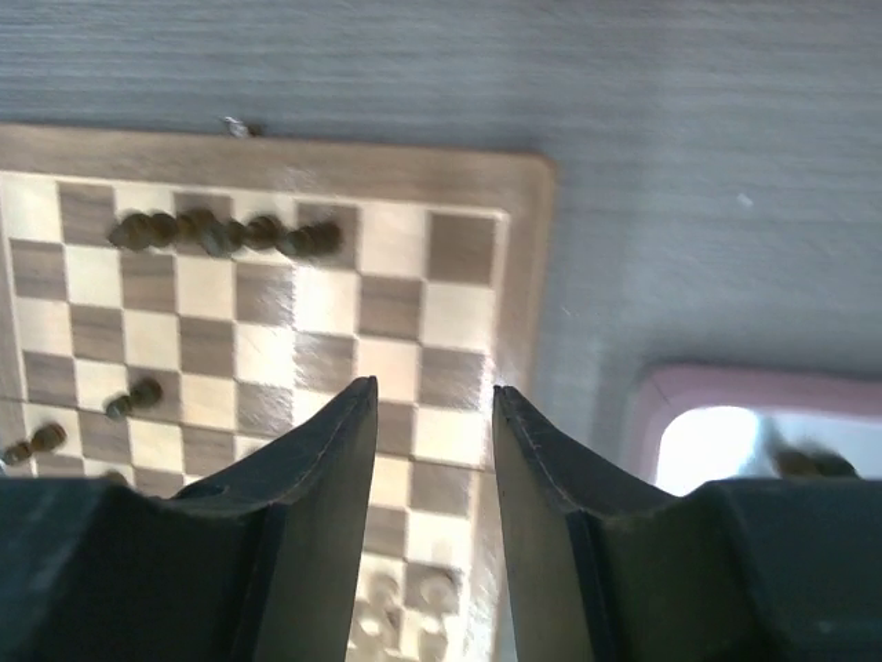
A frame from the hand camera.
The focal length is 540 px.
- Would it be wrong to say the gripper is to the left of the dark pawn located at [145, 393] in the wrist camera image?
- Yes
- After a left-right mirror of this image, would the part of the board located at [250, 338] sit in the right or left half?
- Right
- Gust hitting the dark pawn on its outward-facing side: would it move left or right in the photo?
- Right
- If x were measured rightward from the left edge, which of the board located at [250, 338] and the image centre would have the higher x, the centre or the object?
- The centre
